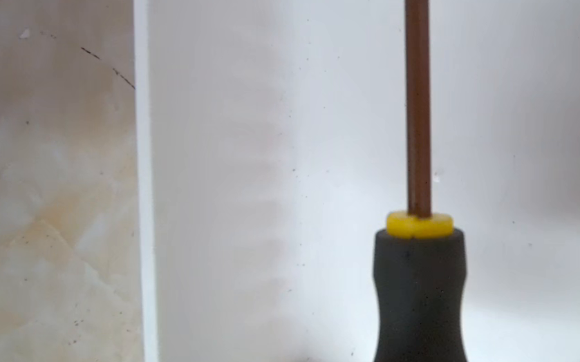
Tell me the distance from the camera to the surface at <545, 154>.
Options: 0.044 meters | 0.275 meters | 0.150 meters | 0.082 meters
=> 0.150 meters
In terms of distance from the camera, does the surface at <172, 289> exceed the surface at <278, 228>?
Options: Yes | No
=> No
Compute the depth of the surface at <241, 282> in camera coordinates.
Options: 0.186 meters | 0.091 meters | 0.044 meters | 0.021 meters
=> 0.186 meters
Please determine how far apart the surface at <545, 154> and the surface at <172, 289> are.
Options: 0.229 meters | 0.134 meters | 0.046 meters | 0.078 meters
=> 0.134 meters
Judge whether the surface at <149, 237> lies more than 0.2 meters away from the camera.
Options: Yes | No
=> No
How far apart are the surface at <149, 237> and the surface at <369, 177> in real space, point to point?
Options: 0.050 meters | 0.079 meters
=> 0.079 meters
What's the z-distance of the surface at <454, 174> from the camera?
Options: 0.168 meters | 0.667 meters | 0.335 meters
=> 0.168 meters
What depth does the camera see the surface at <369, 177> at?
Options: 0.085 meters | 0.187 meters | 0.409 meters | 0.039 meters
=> 0.187 meters
